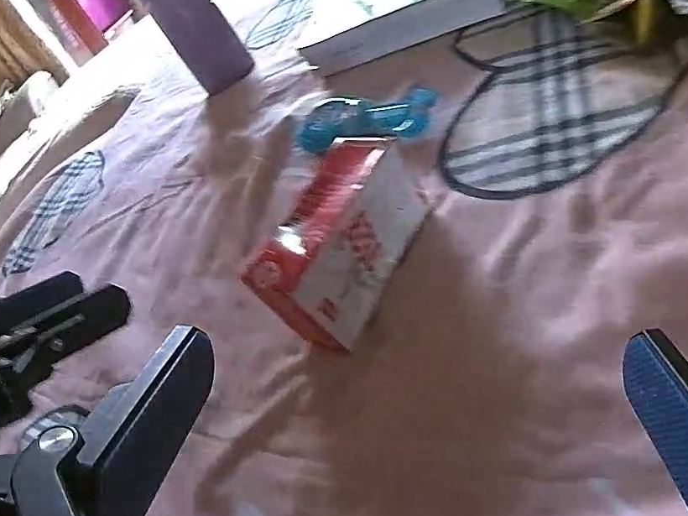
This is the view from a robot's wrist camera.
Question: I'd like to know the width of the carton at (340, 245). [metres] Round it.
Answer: 0.05 metres.

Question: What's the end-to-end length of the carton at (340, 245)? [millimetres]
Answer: 89 millimetres.

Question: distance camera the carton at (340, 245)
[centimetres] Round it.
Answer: 21 centimetres.

